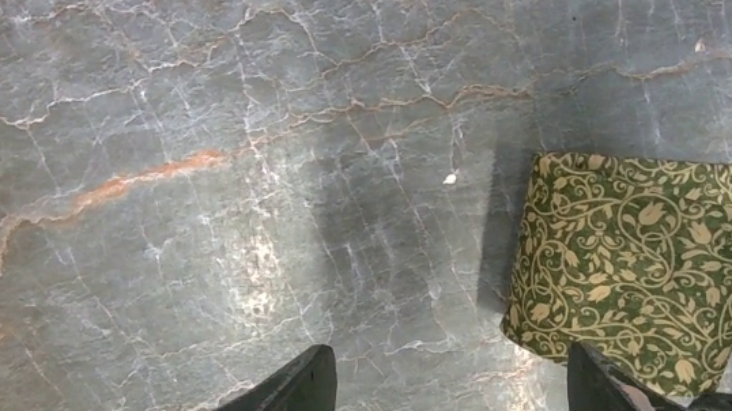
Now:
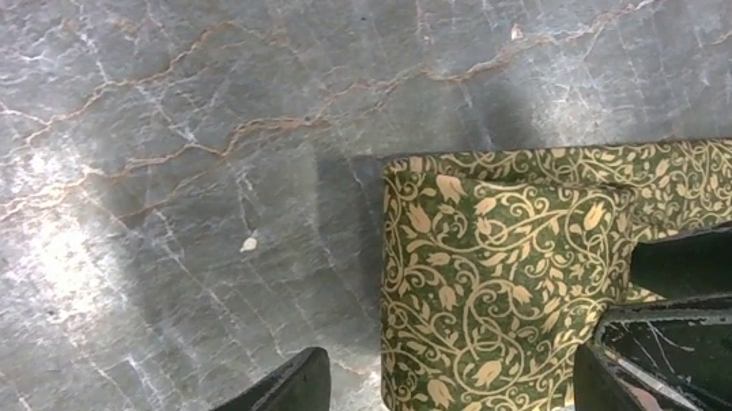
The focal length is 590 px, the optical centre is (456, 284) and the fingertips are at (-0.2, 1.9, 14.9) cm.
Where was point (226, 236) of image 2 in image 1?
[435, 169]
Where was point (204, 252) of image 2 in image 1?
[417, 178]
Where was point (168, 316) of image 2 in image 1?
[381, 221]
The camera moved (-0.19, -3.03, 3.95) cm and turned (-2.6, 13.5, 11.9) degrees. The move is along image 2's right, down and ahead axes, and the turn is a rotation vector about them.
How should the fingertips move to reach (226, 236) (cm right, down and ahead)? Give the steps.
Match in image 1: (435, 169)
Lens distortion: small
With the camera's turn undone = (435, 169) rotated by (2.6, -13.5, -11.9) degrees = (264, 158)
Parallax in y = 158 - 236 = -78 px
Pixels from centre = 158 - 284 = -126 px
Depth = (focal length * move down - pixels from centre * move ahead) / parallax = (590 * (-3.03) - (-126) * 3.95) / (-78) = (-1787.7 - (-497.7)) / (-78) = -1290 / (-78) = 16.5 cm
Right of the camera = (x - centre x) * depth / focal length = (226 - 456) * 16.5 / 590 = -6.4 cm
Down from the camera = (y - centre y) * depth / focal length = (236 - 284) * 16.5 / 590 = -1.3 cm
Offset = (right, down, depth) - fingertips = (-6.4, -1.3, 16.5) - (-0.2, 1.9, 14.9) = (-6.2, -3.2, 1.6) cm
Would the fingertips close on that exact spot? no
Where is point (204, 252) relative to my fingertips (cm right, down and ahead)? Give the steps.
Match in image 1: (417, 178)
Lens distortion: small
With the camera's turn undone = (417, 178) rotated by (2.6, -13.5, -11.9) degrees = (247, 170)
Parallax in y = 170 - 252 = -82 px
Pixels from centre = 170 - 284 = -114 px
Depth = (focal length * move down - pixels from centre * move ahead) / parallax = (590 * (-3.03) - (-114) * 3.95) / (-82) = (-1787.7 - (-450.3)) / (-82) = -1337.4 / (-82) = 16.3 cm
Right of the camera = (x - centre x) * depth / focal length = (204 - 456) * 16.3 / 590 = -7.0 cm
Down from the camera = (y - centre y) * depth / focal length = (252 - 284) * 16.3 / 590 = -0.9 cm
Offset = (right, down, depth) - fingertips = (-7.0, -0.9, 16.3) - (-0.2, 1.9, 14.9) = (-6.8, -2.8, 1.4) cm
Would the fingertips close on that exact spot? no
